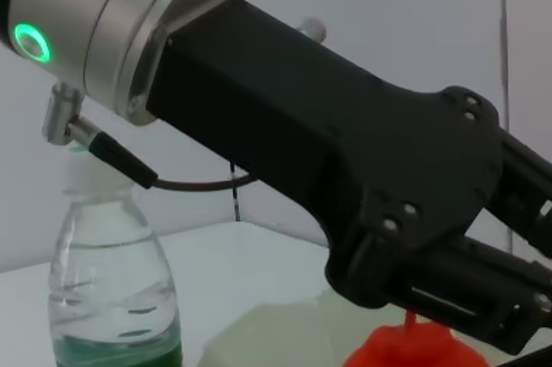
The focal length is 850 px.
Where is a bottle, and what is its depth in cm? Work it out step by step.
Pixel: (115, 311)
Edge pixels: (53, 341), (179, 328)
Apparent size = √((179 − 53)² + (341 − 328)²) = 127 px
Physical size ≈ 5.8 cm
Distance from the camera = focal length × physical size ÷ apparent size = 850 × 5.8 ÷ 127 = 38.8 cm
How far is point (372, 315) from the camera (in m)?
0.534
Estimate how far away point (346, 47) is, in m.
0.771
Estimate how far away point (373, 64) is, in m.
0.743
